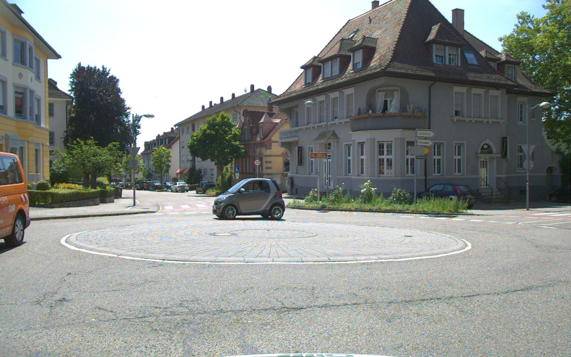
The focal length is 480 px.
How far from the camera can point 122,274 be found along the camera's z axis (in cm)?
706

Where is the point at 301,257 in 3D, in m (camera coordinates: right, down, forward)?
(0.20, 1.36, 8.35)

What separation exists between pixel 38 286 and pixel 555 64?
150ft

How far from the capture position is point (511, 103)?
128 ft

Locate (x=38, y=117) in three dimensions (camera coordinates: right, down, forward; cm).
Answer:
(-2026, -445, 3868)

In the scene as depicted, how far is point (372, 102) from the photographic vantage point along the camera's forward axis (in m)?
33.3

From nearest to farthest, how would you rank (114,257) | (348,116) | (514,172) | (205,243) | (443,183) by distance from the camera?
1. (114,257)
2. (205,243)
3. (443,183)
4. (348,116)
5. (514,172)

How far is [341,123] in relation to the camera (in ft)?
118

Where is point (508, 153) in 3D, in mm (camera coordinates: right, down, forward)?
(16582, -1588, 36402)

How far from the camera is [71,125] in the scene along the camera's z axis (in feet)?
171

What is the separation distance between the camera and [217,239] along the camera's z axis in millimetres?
11215

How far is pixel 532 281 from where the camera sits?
713 cm

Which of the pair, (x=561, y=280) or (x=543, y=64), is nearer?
(x=561, y=280)

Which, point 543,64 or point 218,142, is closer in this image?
point 543,64

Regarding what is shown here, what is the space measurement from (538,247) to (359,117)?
22.3 m

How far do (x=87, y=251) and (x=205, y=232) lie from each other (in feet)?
13.7

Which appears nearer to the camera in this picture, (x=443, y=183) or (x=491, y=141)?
(x=443, y=183)

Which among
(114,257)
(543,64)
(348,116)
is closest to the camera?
(114,257)

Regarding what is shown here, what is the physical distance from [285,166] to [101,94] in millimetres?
21838

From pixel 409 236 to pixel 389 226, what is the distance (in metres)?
3.38

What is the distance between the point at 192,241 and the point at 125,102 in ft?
152

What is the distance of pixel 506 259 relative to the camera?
29.6 ft

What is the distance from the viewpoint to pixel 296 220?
61.0 feet
